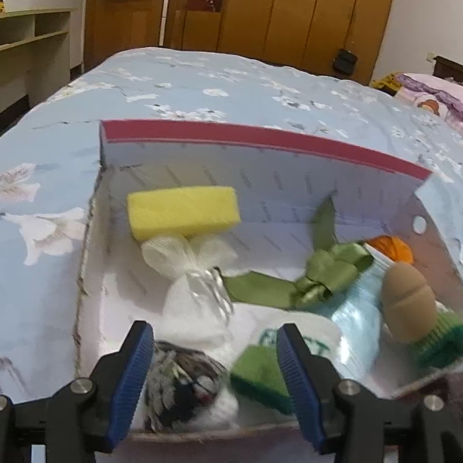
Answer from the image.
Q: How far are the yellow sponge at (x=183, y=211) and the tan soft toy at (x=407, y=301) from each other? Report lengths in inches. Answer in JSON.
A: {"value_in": 6.2}
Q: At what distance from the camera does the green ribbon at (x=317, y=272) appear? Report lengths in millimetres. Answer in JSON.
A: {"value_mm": 194}
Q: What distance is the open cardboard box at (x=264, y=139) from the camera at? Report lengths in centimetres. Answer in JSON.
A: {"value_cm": 18.8}
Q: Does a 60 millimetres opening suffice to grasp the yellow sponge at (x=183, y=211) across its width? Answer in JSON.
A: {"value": true}
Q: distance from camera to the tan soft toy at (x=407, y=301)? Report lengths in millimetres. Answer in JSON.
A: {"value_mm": 162}
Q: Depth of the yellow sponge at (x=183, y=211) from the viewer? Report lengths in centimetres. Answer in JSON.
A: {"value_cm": 17.8}
